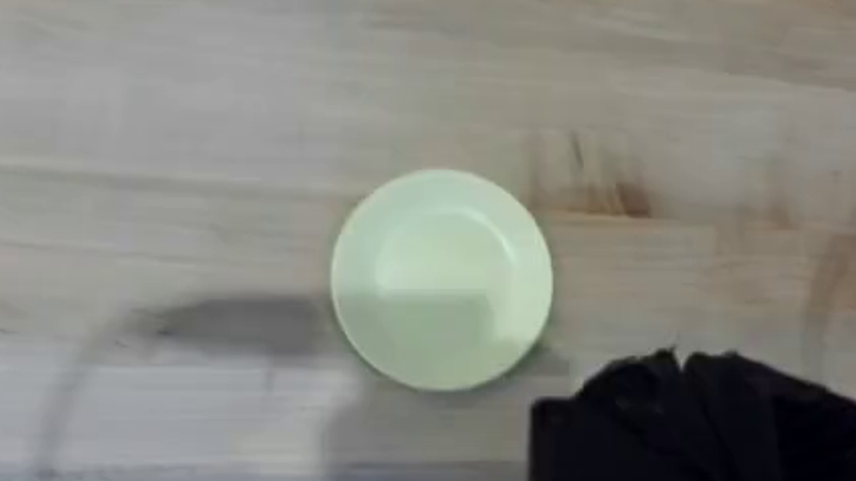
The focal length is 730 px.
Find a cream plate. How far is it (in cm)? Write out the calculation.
Location: (441, 263)
Edge pixels: (332, 279), (552, 279)
Size in the image = 552 - 332 = 220 px
True size ≈ 11.5 cm
Depth = focal length · true size / size in the image = 730 · 11.5 / 220 = 38.2 cm
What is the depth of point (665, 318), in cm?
42.0
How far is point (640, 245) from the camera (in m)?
0.418
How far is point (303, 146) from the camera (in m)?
0.375
